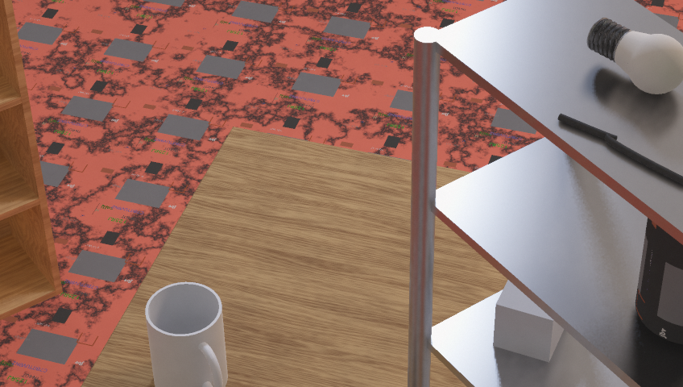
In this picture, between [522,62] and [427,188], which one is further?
[427,188]

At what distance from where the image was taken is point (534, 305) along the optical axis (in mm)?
1373

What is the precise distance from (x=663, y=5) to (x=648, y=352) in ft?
8.19

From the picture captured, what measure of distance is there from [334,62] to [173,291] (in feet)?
5.58

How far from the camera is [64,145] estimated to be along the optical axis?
324.0 centimetres

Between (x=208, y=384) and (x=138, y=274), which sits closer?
(x=208, y=384)

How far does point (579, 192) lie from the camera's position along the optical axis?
4.322ft

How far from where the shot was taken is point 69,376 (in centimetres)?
277.5

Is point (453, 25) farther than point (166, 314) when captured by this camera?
No

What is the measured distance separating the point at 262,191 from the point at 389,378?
1.157 ft

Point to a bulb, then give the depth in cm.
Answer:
(639, 55), 113.3 cm

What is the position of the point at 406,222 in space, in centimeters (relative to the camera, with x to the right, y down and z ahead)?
(7.9, 3.5, 201.3)

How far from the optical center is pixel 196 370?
1759 mm

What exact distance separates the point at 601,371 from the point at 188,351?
51.9 cm

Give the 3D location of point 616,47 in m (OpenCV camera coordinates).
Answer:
(0.193, -0.102, 1.153)

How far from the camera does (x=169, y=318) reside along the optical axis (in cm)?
180.6

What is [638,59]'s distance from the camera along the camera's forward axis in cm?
113.3

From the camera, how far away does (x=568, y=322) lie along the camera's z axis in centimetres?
120.8
